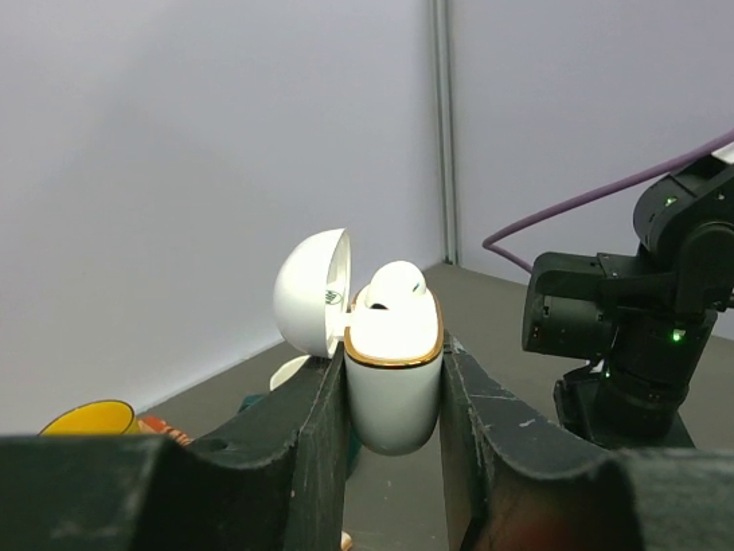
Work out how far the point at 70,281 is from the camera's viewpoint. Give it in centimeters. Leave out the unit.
62.5

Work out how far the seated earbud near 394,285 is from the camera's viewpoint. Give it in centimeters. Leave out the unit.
13.5

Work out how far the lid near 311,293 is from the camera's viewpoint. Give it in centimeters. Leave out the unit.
11.6

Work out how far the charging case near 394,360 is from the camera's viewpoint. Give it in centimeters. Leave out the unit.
11.1

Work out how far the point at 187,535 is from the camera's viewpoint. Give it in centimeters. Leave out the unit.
4.3

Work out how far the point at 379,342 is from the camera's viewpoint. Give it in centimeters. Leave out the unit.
11.7

